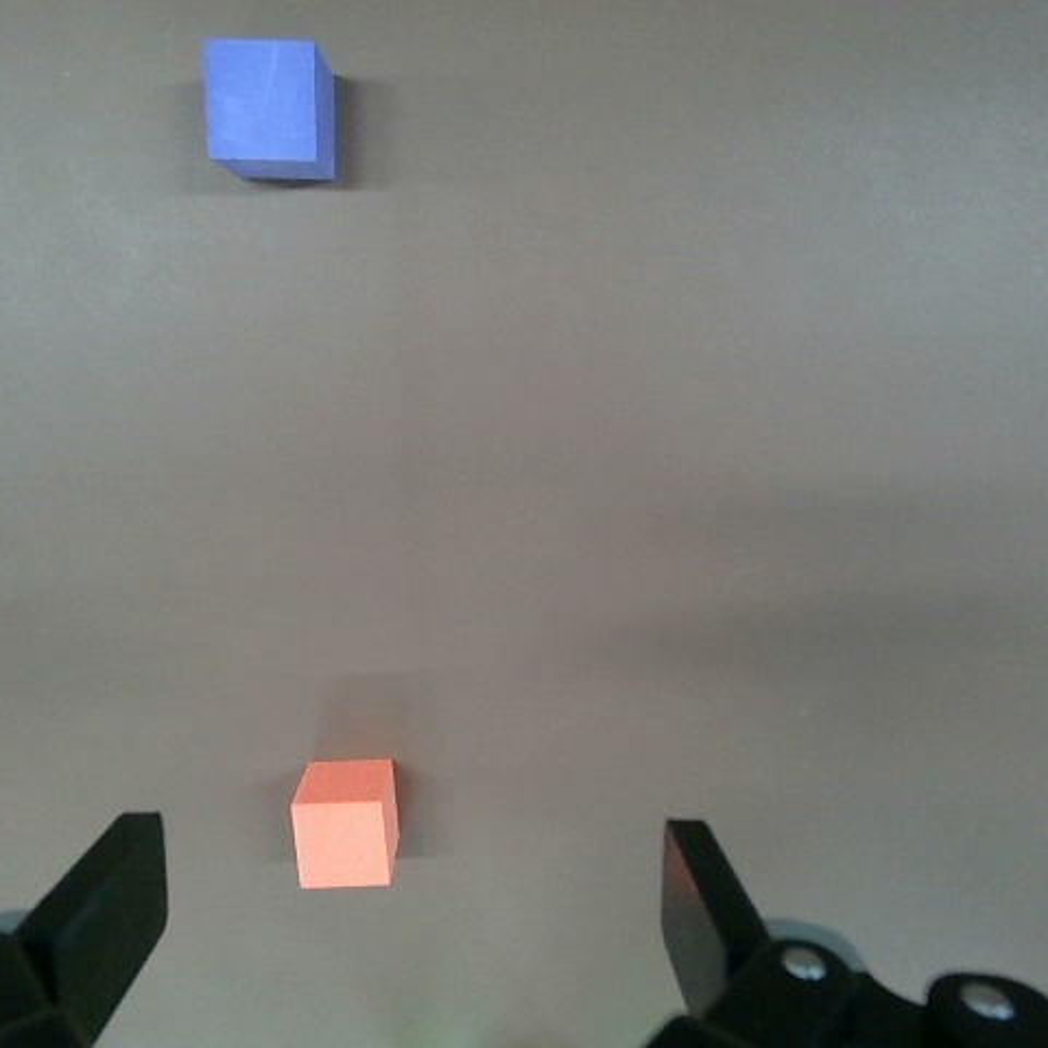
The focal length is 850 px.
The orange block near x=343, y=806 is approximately 6.7 centimeters in width.
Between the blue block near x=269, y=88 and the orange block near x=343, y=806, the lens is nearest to the blue block.
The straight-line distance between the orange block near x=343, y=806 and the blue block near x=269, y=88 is 43.2 centimeters.
